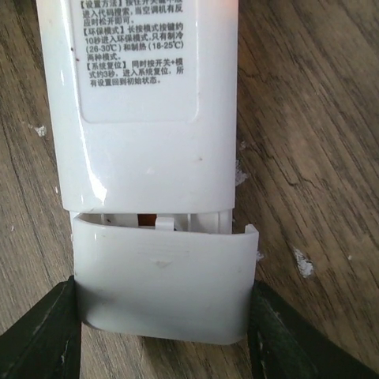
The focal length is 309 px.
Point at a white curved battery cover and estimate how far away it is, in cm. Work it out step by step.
Location: (163, 272)
Edges: (75, 278), (252, 287)
Size in the image = √((252 - 75)² + (287 - 278)²) = 177 px
True size ≈ 5.2 cm
Distance from the camera = focal length × true size / size in the image = 309 × 5.2 / 177 = 9.1 cm
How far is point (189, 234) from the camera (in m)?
0.085
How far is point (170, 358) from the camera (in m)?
0.112
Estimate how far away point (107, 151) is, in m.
0.084
